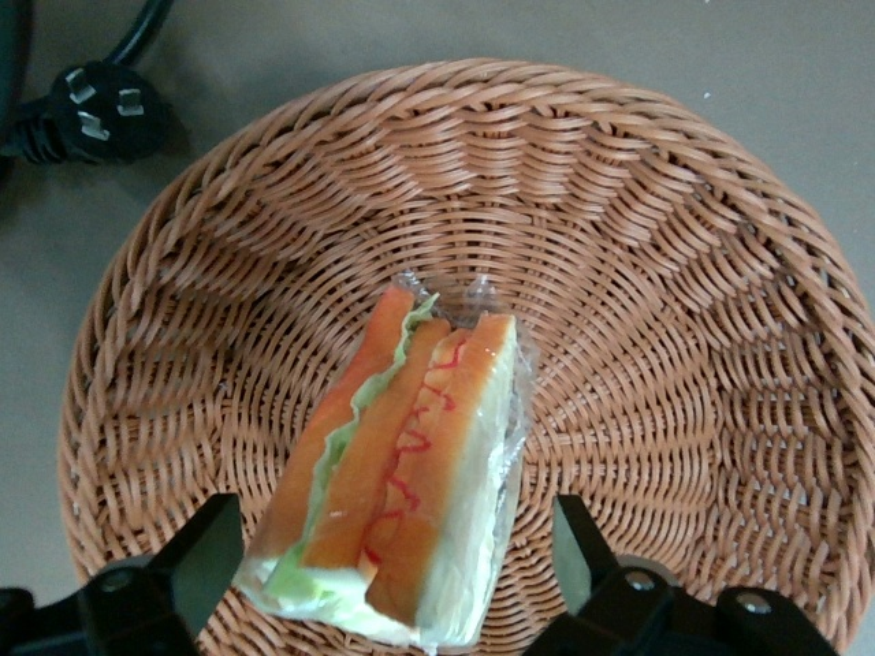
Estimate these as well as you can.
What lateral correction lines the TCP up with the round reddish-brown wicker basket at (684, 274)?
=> Best guess: 107 mm to the right.
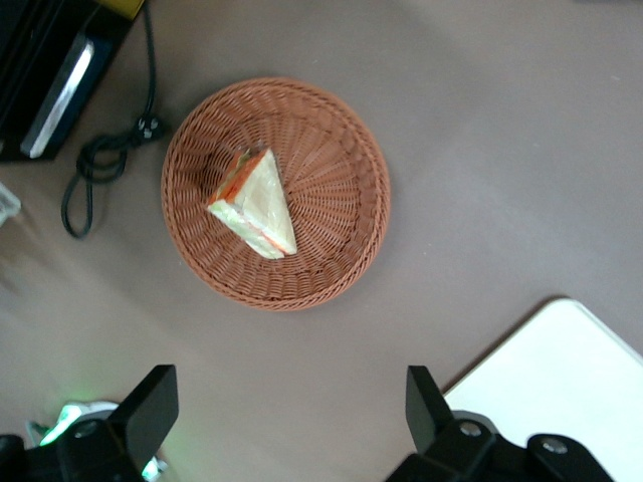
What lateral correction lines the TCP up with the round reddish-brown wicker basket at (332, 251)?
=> Best guess: 25 mm to the right.
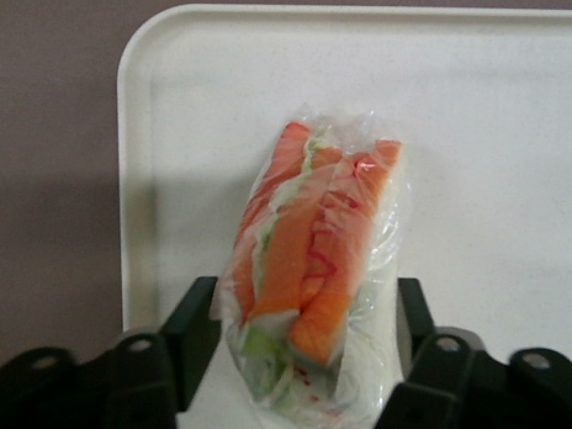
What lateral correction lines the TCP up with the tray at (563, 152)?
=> Best guess: 117 mm to the right.
